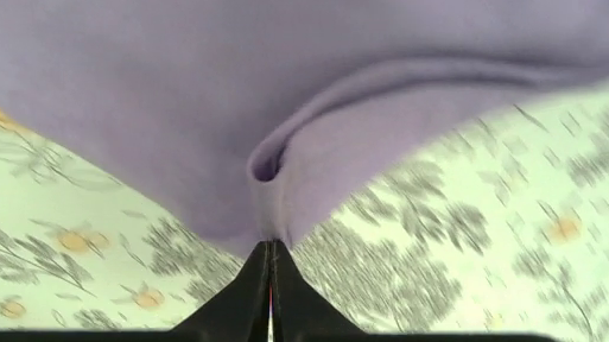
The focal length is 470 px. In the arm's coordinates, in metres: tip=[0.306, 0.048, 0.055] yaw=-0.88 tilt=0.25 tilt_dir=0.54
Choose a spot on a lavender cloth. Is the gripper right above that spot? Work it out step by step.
Lavender cloth: pixel (243, 55)
Going straight down, the gripper lands at: (267, 182)
Offset right in the image ≈ -0.007 m
Offset up in the image ≈ 0.049 m
Image right, in the arm's axes = (cos(yaw), sin(yaw)) = (cos(-0.88), sin(-0.88)) = (0.637, -0.771)
Image up, in the arm's axes = (-sin(yaw), cos(yaw)) = (0.771, 0.637)
Move = offset right * image right + offset up * image up = -0.007 * (0.637, -0.771) + 0.049 * (0.771, 0.637) = (0.033, 0.037) m
New position = tip + move = (0.306, 0.048) + (0.033, 0.037) = (0.339, 0.085) m
Length of the move = sqrt(0.033^2 + 0.037^2) = 0.050 m
Lined up (within 0.02 m)? 0.050 >= 0.02, so no
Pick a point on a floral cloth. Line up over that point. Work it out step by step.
Floral cloth: pixel (515, 226)
Going straight down, the gripper lands at: (267, 182)
Offset right in the image ≈ 0.109 m
Offset up in the image ≈ -0.029 m
Image right, in the arm's axes = (cos(yaw), sin(yaw)) = (cos(-0.88), sin(-0.88)) = (0.637, -0.771)
Image up, in the arm's axes = (-sin(yaw), cos(yaw)) = (0.771, 0.637)
Move = offset right * image right + offset up * image up = 0.109 * (0.637, -0.771) + (-0.029) * (0.771, 0.637) = (0.047, -0.103) m
New position = tip + move = (0.306, 0.048) + (0.047, -0.103) = (0.353, -0.055) m
Length of the move = sqrt(0.047^2 + (-0.103)^2) = 0.113 m
Lined up already (within 0.02 m)? 0.113 >= 0.02, so no
